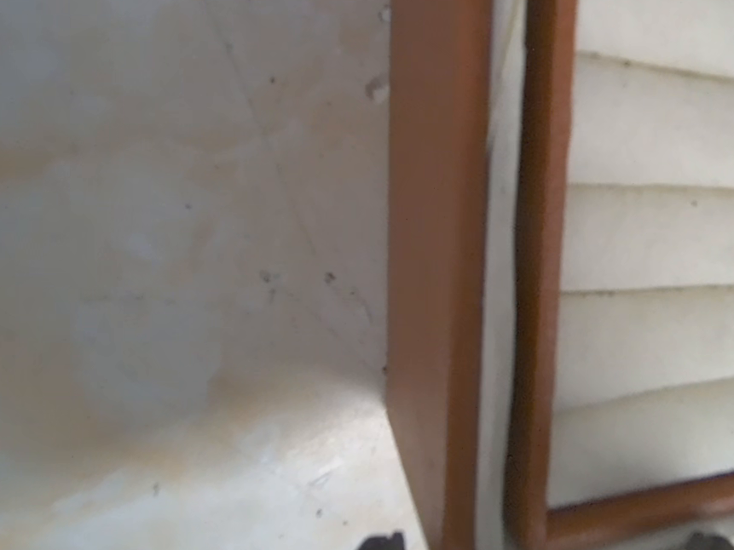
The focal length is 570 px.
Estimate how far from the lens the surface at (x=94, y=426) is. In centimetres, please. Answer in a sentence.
The distance from the camera to the surface at (x=94, y=426) is 12.8 cm.
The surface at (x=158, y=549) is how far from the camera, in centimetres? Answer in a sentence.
Relative to the camera, the surface at (x=158, y=549) sits at a depth of 13.6 cm.
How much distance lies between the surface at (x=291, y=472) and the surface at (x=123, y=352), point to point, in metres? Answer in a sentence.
Measured point to point, the surface at (x=291, y=472) and the surface at (x=123, y=352) are 0.041 m apart.
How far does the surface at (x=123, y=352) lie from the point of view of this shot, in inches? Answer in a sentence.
The surface at (x=123, y=352) sits 4.9 in from the camera.
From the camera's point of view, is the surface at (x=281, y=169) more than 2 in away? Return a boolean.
true
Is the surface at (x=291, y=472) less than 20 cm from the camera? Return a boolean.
true
